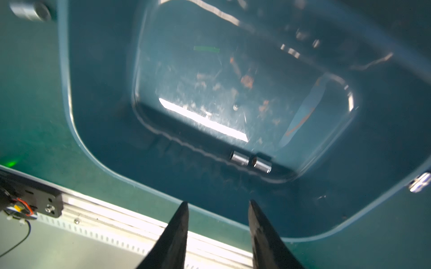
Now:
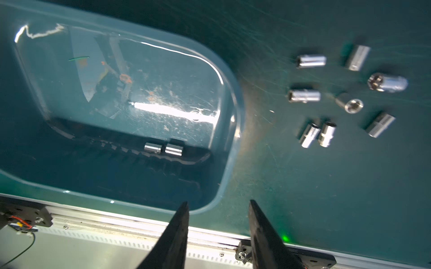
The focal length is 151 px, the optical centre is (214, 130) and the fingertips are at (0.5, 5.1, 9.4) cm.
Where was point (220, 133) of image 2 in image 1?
[325, 160]
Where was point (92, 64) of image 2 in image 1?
[218, 57]
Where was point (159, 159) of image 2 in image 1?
[237, 169]
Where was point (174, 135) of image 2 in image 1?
[264, 149]
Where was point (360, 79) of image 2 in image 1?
out of view
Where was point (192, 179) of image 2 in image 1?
[264, 198]
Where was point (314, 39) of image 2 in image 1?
out of view
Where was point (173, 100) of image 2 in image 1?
[285, 115]
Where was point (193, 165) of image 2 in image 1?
[272, 184]
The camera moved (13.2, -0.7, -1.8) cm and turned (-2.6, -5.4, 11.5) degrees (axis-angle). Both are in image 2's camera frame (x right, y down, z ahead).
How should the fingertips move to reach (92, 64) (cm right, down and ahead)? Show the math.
Same point in image 1: (218, 57)
Lens distortion: small
Without the rotation = (218, 57) rotated by (2.6, 5.4, -11.5) degrees = (217, 47)
Parallax in x = 217 - 92 = 125 px
Pixels from centre = 217 - 214 = 3 px
Depth = (focal length * move right - pixels from centre * move ahead) / parallax = (151 * 13.2 - 3 * (-1.8)) / 125 = (1993.2 - (-5.4)) / 125 = 1998.6 / 125 = 16.0 cm
Right of the camera ~ -12.9 cm
Down from the camera ~ -6.5 cm
From the fingertips = (right, down, depth) - fingertips = (-12.9, -6.5, 16.0) - (0.5, 5.1, 9.4) = (-13.4, -11.6, 6.6) cm
Would the fingertips close on that exact spot? no
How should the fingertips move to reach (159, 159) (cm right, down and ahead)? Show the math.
Same point in image 1: (237, 169)
Lens distortion: small
Without the rotation = (237, 169) rotated by (2.6, 5.4, -11.5) degrees = (258, 156)
Parallax in x = 258 - 159 = 99 px
Pixels from centre = 258 - 214 = 44 px
Depth = (focal length * move right - pixels from centre * move ahead) / parallax = (151 * 13.2 - 44 * (-1.8)) / 99 = (1993.2 - (-79.2)) / 99 = 2072.4 / 99 = 20.9 cm
Right of the camera ~ -7.7 cm
Down from the camera ~ 3.7 cm
From the fingertips = (right, down, depth) - fingertips = (-7.7, 3.7, 20.9) - (0.5, 5.1, 9.4) = (-8.2, -1.4, 11.5) cm
Would the fingertips close on that exact spot? no
